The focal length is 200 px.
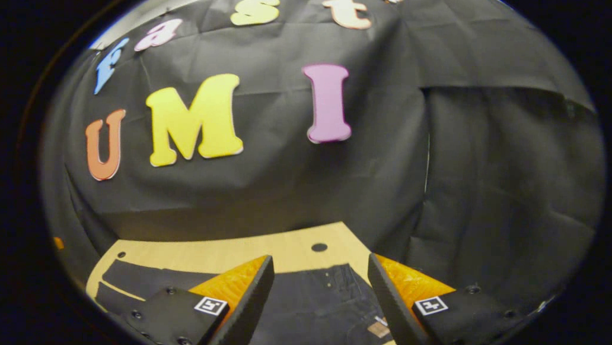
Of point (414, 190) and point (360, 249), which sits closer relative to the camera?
point (360, 249)

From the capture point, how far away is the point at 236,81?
60.5 centimetres

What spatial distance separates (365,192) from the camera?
75.5 cm

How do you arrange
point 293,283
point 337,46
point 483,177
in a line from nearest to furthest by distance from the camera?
point 293,283
point 483,177
point 337,46

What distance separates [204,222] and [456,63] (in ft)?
4.291

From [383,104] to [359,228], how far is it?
619 mm

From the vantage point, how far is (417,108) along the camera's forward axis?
75.3cm

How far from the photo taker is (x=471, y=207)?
56.4cm

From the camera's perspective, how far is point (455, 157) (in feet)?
2.080

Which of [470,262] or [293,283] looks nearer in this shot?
[293,283]

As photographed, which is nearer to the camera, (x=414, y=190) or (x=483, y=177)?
(x=483, y=177)

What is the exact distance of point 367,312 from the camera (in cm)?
26.6

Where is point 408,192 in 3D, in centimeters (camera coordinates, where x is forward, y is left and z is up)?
(76.6, -46.3, -9.8)

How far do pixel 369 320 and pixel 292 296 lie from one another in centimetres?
18.5

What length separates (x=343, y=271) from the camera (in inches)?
16.62

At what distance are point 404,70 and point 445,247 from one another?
1018 mm

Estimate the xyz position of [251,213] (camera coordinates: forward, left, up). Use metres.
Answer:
(0.674, 0.204, -0.170)

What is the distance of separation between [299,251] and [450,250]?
2.392 ft

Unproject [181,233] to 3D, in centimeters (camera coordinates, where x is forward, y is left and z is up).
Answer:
(60.0, 50.1, -26.1)

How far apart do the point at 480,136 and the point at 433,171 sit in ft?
1.001

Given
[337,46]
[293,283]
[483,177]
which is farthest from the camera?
[337,46]

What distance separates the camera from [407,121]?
29.80 inches

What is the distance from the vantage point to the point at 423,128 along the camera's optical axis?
75.7cm
